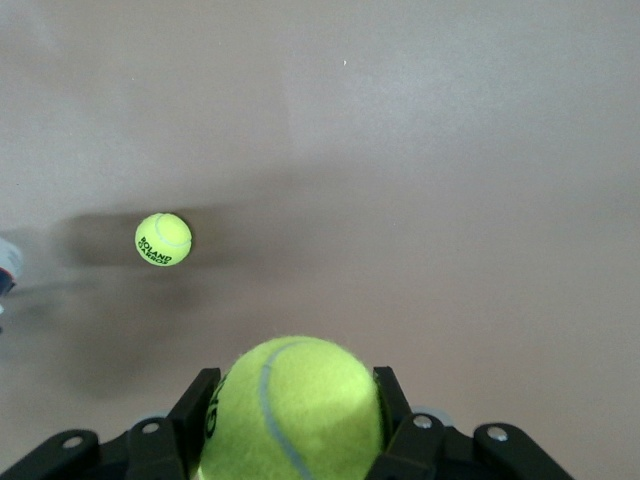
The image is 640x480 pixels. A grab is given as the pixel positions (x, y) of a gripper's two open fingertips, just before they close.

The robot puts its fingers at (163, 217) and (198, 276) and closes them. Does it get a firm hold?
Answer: No

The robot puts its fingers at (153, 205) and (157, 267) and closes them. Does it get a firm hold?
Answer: Yes

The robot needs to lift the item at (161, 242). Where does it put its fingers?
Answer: [[145, 208], [185, 266]]

